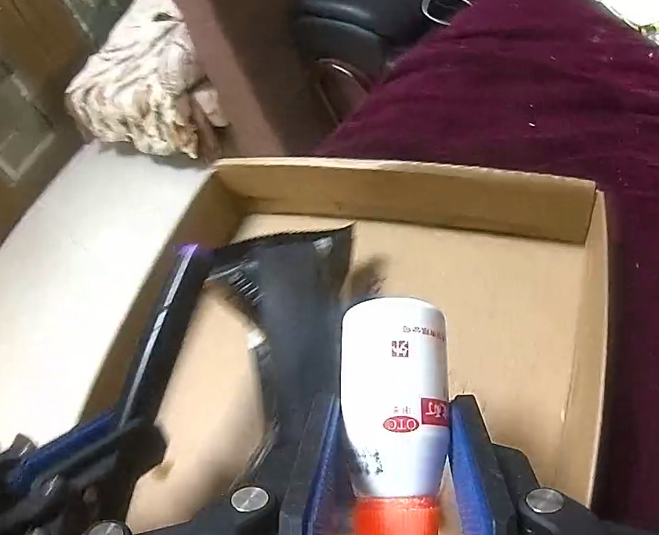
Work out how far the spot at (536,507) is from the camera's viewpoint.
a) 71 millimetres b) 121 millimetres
a
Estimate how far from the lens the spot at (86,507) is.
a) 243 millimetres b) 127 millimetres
b
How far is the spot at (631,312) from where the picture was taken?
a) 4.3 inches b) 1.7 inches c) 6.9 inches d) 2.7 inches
c
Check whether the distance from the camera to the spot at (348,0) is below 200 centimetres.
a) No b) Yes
b
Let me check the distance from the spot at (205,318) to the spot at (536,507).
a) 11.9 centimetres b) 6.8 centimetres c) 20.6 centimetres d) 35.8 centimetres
c
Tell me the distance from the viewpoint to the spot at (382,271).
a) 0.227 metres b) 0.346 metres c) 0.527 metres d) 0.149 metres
a
